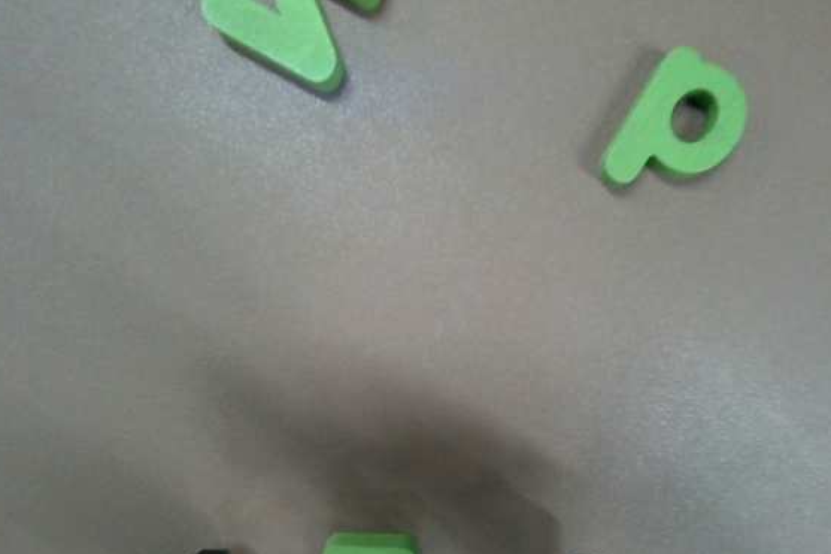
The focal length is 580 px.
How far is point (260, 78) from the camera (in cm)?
13.4
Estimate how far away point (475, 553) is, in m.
0.155
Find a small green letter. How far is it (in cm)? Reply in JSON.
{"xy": [648, 139], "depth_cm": 13.1}
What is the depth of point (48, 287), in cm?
14.1
